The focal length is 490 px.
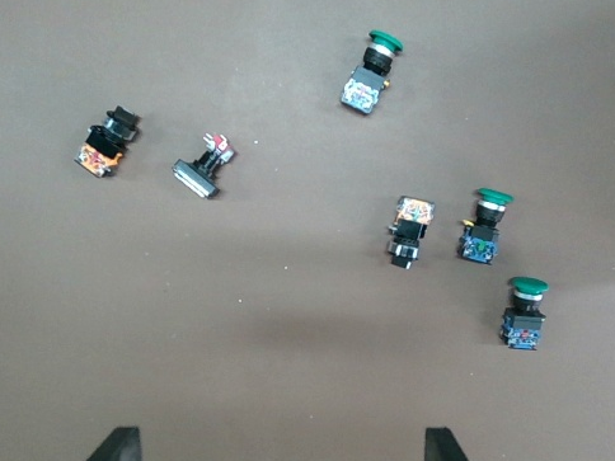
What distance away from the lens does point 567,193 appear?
1.787 feet

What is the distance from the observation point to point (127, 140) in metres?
0.536

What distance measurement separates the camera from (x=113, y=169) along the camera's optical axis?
0.558 meters

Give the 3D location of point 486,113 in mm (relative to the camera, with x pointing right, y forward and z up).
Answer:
(192, 535, 125)

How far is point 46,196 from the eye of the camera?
56.6 cm

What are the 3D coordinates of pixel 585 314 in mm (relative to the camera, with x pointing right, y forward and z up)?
(323, 563, -98)

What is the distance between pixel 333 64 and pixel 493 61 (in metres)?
0.169

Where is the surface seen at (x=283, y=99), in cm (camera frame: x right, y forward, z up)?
(-2.5, 54.1, 14.1)

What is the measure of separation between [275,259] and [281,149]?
0.125 meters

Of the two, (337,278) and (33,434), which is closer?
(337,278)

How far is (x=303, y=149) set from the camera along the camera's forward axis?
548mm

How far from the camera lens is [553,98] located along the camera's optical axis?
0.531 m

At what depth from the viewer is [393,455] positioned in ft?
1.961

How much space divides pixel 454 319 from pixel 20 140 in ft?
1.759

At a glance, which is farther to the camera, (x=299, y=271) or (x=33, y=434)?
(x=33, y=434)

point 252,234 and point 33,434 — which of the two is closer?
point 252,234

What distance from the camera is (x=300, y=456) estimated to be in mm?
603

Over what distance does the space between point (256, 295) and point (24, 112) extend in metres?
0.329

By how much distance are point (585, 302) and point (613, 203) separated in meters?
0.116

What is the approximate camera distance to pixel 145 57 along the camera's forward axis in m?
0.540

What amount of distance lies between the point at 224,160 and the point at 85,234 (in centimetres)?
18.8
